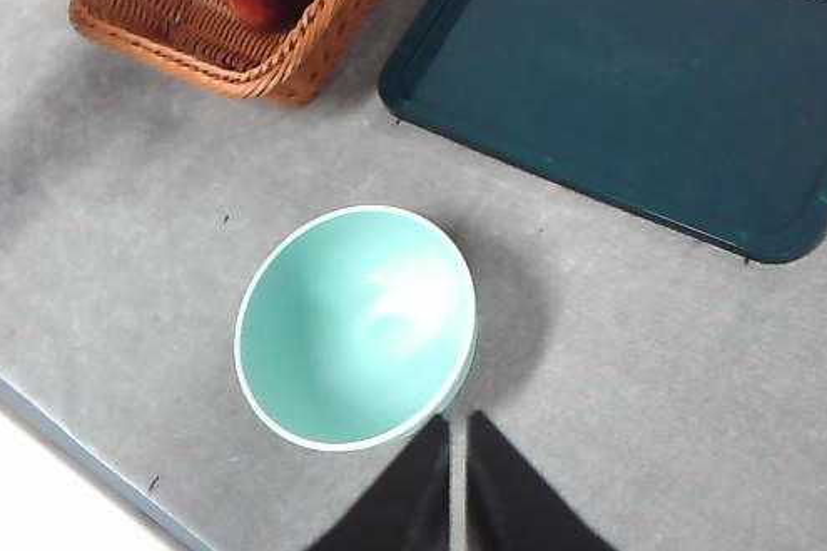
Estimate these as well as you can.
> can u tell if the bowl located at (358, 324) is left or right of gripper
Left
> Distance, please: fingertips to the dark teal tray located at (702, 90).
33.2 centimetres
> how far do the fingers have to go forward to get to the bowl located at (358, 324)
25.9 centimetres
